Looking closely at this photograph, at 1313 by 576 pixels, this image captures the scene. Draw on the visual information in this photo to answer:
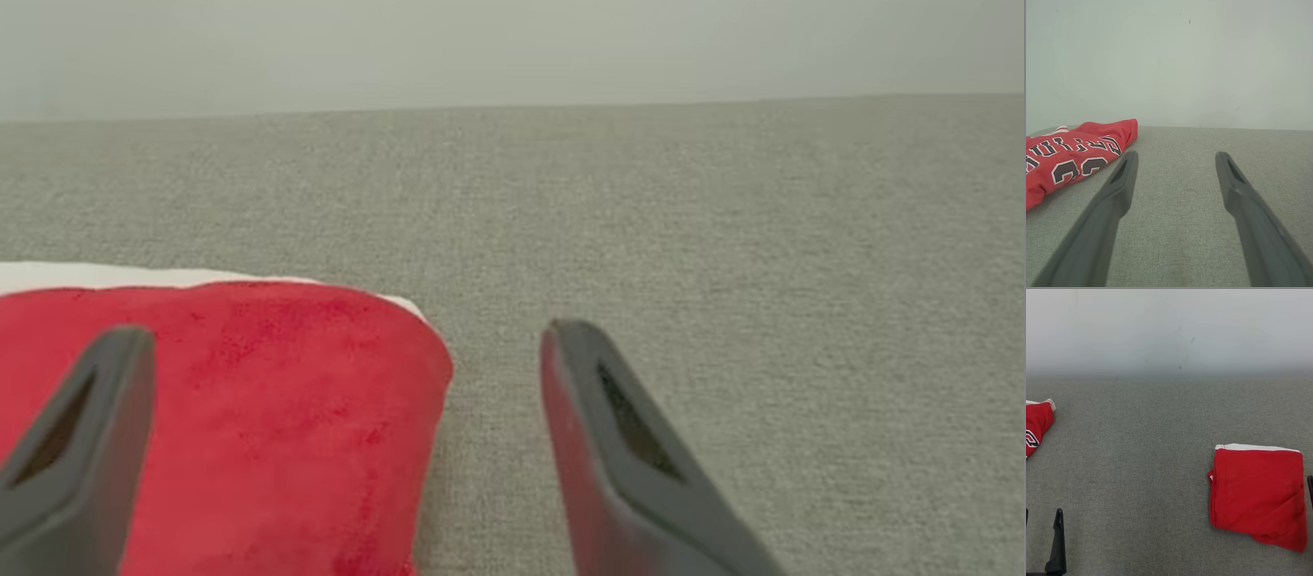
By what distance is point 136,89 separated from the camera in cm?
59.1

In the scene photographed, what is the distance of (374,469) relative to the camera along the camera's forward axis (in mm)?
182

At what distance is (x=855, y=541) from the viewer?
0.757 feet

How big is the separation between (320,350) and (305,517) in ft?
0.121

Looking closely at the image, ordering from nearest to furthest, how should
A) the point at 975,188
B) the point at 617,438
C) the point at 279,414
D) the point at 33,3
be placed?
the point at 617,438
the point at 279,414
the point at 975,188
the point at 33,3

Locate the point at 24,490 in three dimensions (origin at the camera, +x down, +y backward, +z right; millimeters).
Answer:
(18, -80, -42)

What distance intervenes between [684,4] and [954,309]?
0.322 metres

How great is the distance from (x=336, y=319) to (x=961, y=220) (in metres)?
0.233

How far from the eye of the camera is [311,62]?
1.920 ft

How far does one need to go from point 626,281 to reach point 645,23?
12.42 inches

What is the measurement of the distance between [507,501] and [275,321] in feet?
0.238

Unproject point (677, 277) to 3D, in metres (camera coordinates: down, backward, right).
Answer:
(-0.003, -0.307, 0.049)

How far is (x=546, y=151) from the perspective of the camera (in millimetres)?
383

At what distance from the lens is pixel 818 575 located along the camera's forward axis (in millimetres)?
223

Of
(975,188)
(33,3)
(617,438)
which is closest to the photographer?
(617,438)

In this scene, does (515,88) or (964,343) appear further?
(515,88)

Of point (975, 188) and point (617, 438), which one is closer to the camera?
point (617, 438)

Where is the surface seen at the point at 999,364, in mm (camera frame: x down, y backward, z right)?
(20, -281, 129)

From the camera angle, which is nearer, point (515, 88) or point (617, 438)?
point (617, 438)

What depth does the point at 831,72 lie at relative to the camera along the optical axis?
0.598 metres

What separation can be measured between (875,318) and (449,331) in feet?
0.399

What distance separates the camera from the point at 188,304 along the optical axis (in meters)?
0.202

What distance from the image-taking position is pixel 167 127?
41.3 centimetres
